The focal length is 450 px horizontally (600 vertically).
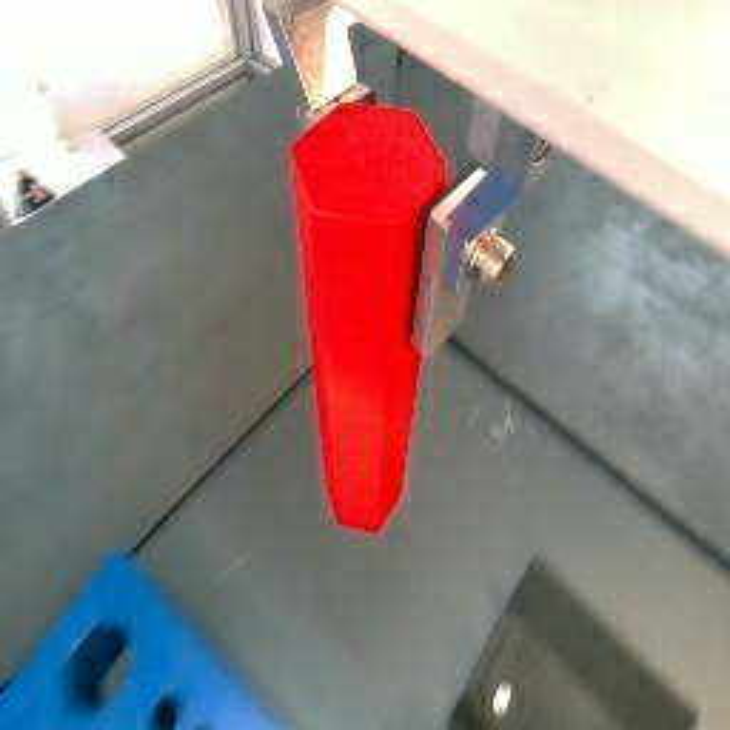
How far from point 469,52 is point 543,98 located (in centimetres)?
1.5

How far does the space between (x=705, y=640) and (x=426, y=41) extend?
418 mm

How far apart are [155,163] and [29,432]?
0.625 feet

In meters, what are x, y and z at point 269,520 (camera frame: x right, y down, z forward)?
(-0.076, 0.100, 0.392)

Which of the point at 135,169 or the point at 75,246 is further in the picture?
the point at 135,169

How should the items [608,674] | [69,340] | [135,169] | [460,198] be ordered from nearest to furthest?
[460,198], [608,674], [69,340], [135,169]

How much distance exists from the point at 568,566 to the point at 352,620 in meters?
0.183

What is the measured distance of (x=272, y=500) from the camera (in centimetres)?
40.1

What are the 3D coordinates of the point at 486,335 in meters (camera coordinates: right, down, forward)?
(0.134, -0.026, 0.462)

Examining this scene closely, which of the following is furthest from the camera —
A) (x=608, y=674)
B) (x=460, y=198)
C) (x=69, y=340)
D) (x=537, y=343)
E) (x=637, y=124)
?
(x=537, y=343)

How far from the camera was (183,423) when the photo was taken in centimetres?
39.6

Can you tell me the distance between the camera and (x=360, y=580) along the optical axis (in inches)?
14.43

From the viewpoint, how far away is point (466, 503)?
39.8 centimetres

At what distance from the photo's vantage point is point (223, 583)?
0.366 m

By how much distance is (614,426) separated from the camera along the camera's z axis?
1.320 ft

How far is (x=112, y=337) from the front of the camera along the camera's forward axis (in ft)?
1.199

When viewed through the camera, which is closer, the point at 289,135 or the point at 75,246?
the point at 75,246

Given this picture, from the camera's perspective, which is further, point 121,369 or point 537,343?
point 537,343

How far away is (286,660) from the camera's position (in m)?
0.338

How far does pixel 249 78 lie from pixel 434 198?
87.9 cm

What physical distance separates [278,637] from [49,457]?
20.5 centimetres

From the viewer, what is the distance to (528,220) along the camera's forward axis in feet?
1.445

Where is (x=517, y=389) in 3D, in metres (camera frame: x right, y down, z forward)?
(0.161, 0.016, 0.445)
